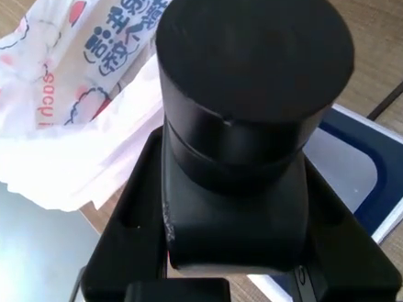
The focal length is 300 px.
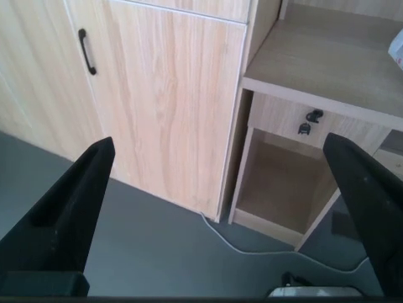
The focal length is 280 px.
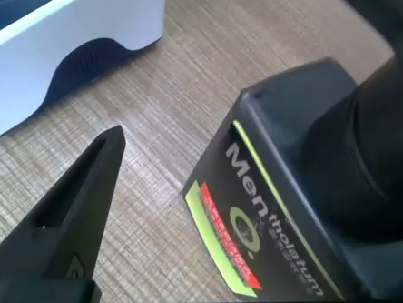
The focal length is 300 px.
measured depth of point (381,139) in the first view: 148 millimetres
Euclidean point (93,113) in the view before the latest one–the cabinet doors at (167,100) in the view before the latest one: 307 millimetres
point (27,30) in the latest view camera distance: 108 millimetres
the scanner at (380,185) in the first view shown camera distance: 142 millimetres
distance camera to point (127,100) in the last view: 168 millimetres
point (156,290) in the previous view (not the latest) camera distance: 934 millimetres
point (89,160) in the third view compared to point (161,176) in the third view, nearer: Point (89,160) in the third view
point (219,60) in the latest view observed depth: 192 millimetres
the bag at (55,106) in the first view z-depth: 322 millimetres
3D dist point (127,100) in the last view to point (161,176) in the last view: 48 millimetres
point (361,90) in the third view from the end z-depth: 217 millimetres
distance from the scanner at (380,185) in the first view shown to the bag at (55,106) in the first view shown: 311 millimetres
